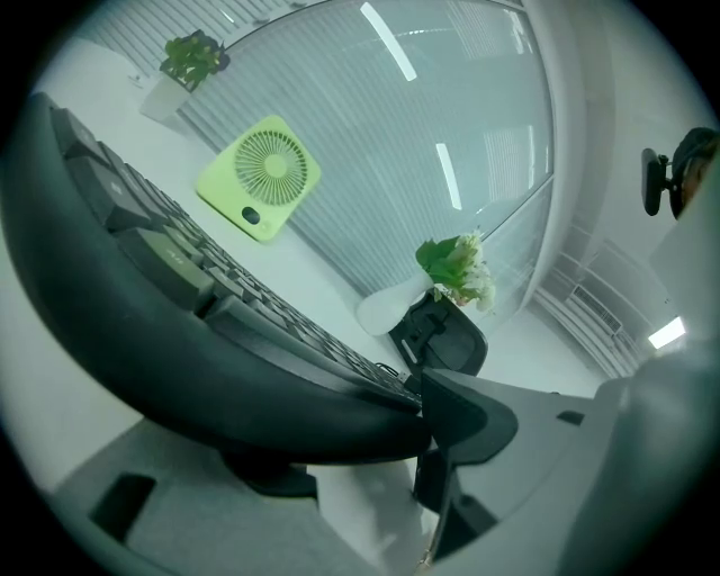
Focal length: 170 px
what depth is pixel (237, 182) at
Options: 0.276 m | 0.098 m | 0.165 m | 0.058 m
0.165 m
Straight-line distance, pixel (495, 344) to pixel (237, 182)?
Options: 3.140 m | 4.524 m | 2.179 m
3.140 m
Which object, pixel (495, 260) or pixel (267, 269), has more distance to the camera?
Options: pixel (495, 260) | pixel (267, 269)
pixel (495, 260)
